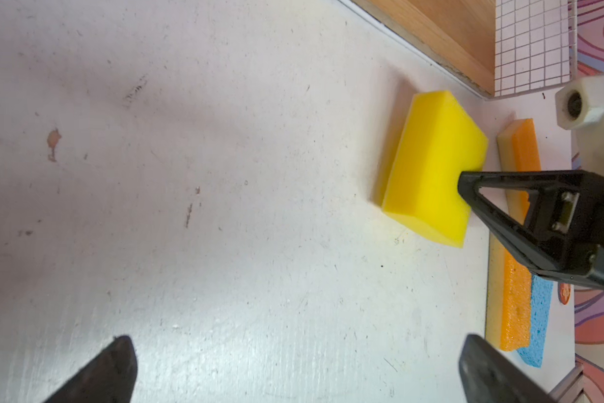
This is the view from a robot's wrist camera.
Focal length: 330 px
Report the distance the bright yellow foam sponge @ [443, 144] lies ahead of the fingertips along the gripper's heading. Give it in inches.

5.9 in

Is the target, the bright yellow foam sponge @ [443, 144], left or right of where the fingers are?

Right

